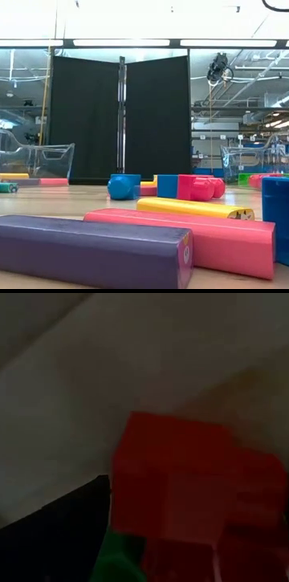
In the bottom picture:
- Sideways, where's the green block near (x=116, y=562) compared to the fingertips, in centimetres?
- Left by 3.4 cm
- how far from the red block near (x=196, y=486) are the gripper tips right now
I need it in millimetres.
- 29 mm
